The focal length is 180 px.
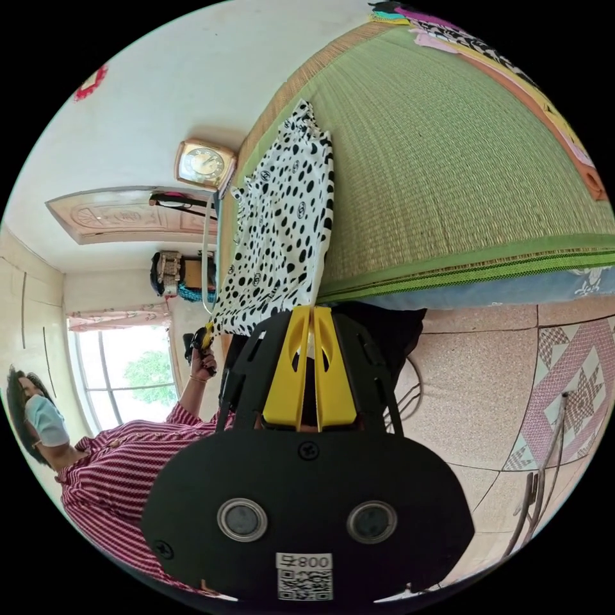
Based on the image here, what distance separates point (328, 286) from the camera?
31.4 cm

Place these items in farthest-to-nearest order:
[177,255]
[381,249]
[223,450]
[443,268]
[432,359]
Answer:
[177,255], [432,359], [381,249], [443,268], [223,450]

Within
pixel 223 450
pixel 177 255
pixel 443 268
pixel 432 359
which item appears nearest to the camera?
pixel 223 450

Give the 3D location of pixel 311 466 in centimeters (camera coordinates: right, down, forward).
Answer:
(0.0, 4.4, 4.1)

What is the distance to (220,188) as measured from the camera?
41.04 inches

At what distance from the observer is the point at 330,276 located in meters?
0.31

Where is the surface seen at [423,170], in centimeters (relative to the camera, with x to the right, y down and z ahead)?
(15.2, -19.2, 17.0)

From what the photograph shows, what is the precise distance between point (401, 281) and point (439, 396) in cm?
78.3

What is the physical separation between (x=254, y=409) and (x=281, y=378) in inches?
0.70

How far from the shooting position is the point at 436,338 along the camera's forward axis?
2.242 feet

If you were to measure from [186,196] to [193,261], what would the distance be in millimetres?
1408

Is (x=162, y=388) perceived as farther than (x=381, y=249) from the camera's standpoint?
Yes

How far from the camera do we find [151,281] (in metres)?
1.81

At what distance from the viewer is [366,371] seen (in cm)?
7.6

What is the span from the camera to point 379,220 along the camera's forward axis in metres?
0.23

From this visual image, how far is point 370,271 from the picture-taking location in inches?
9.87

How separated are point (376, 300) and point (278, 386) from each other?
23.8cm

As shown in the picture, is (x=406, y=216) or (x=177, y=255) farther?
(x=177, y=255)

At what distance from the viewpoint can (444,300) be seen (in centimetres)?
20.5

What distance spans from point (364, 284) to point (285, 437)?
0.795 feet

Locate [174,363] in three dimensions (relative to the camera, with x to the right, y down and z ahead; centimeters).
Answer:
(-243.9, 90.5, 261.9)

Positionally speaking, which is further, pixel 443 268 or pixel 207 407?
pixel 207 407

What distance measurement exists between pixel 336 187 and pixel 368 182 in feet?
0.24
